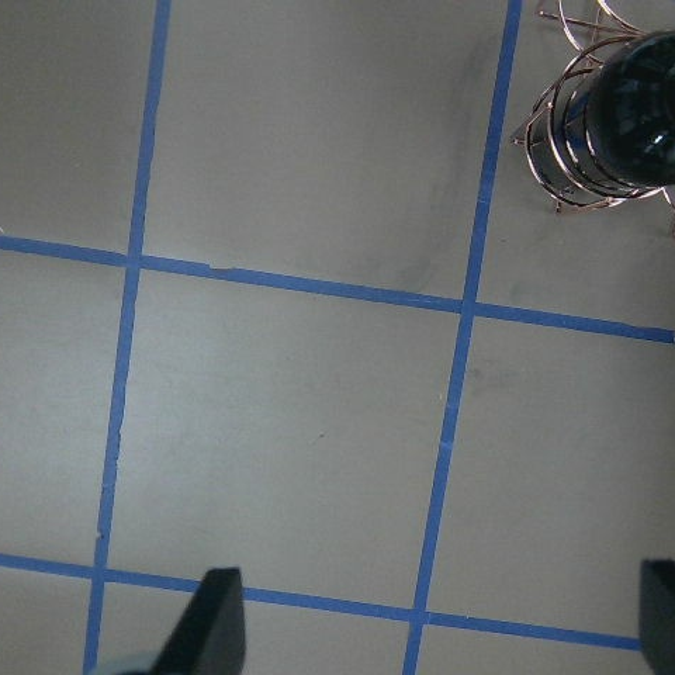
- TCP lateral offset to the wine @ (656, 116): 10.7 cm right.
- fingertip approach offset of the wine @ (656, 116): 14.3 cm.
- vertical aim offset for the wine @ (656, 116), gripper frame: 14.5 cm up.
